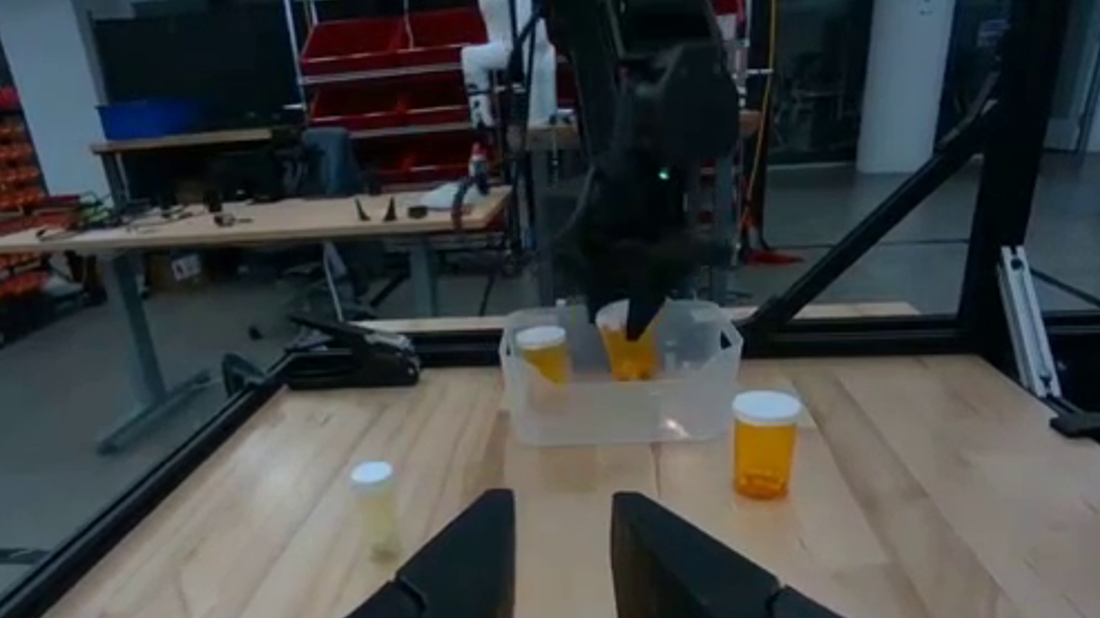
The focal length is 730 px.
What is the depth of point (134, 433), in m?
2.73
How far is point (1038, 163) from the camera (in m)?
0.65
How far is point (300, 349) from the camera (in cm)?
80.2
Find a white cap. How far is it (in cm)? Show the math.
Pixel: (764, 409)
Edge pixels: (732, 408), (802, 408)
Size in the image = 802 − 732 = 70 px
True size ≈ 4.6 cm
Distance = focal length × true size ÷ size in the image = 730 × 4.6 ÷ 70 = 48.0 cm
